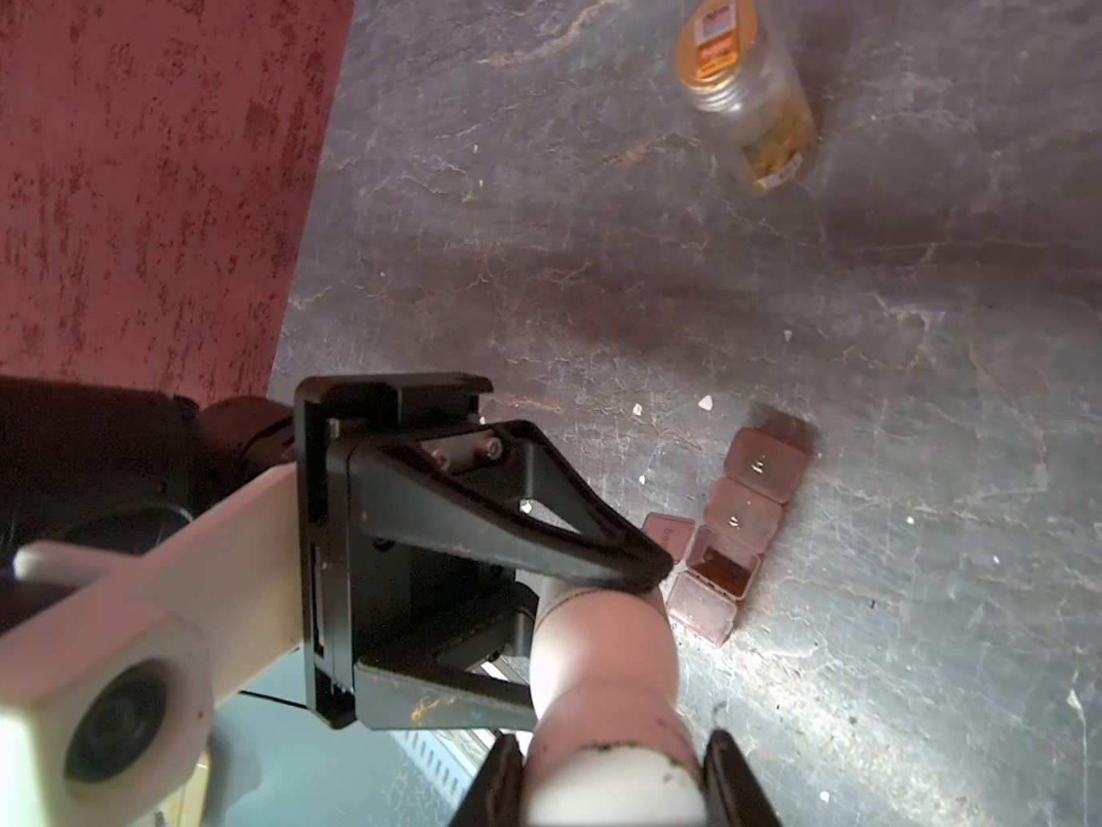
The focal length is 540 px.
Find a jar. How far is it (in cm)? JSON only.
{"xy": [736, 71], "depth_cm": 22.7}
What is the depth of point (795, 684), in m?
0.302
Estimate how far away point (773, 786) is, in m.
0.307
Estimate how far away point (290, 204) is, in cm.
62.0
